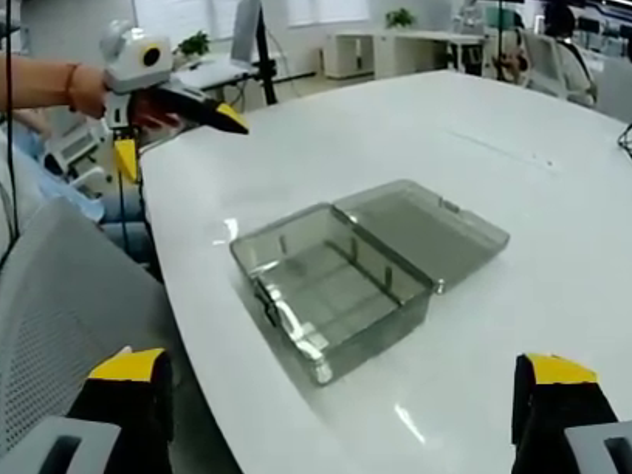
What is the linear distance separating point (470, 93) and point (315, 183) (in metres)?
0.69

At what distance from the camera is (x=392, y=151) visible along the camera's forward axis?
545 millimetres

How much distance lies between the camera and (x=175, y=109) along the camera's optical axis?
0.34 meters

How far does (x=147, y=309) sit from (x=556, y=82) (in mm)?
2110

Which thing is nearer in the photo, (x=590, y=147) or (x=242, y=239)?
(x=242, y=239)

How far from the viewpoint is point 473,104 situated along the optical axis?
745 millimetres

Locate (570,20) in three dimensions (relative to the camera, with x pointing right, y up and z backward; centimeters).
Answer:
(142.1, 120.3, -111.5)

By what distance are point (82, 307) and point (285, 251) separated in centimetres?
21.3

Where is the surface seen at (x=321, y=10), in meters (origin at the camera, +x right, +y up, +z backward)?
(0.016, 3.668, -4.406)

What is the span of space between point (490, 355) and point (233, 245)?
0.817 feet

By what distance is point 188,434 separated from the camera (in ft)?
0.67

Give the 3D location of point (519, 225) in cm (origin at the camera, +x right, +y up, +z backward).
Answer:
(24.6, 1.0, -34.4)

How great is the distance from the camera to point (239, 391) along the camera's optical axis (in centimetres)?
23.4

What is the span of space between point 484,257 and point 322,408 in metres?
0.19

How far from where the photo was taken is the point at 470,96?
815 mm

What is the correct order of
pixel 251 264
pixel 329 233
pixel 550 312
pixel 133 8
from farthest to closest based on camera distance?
pixel 133 8
pixel 329 233
pixel 251 264
pixel 550 312

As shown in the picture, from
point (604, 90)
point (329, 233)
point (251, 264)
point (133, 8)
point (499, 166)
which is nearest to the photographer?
point (251, 264)

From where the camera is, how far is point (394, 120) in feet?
2.24

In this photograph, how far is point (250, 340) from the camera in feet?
0.90

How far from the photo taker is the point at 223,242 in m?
0.39

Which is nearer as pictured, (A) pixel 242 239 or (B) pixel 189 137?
(A) pixel 242 239

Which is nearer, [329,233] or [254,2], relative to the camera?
[329,233]

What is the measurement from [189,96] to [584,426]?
0.42 meters
